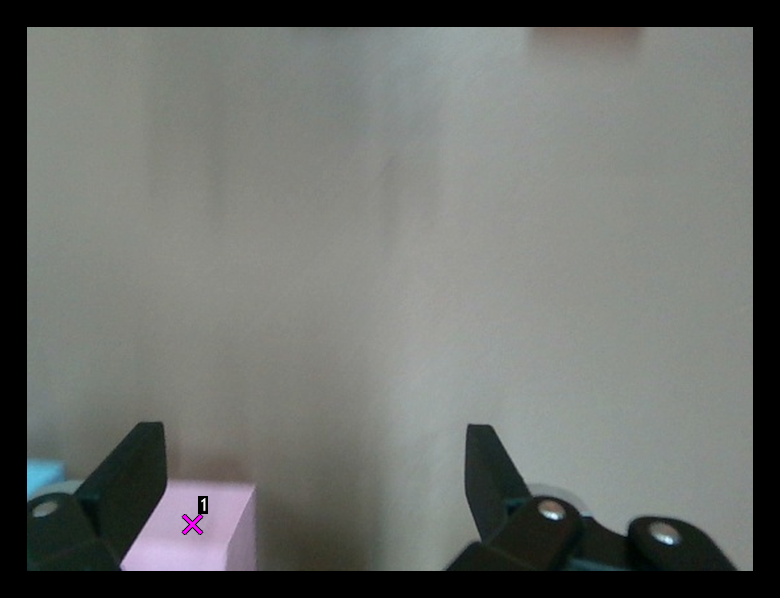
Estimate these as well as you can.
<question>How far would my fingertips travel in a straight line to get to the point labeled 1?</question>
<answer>148 mm</answer>
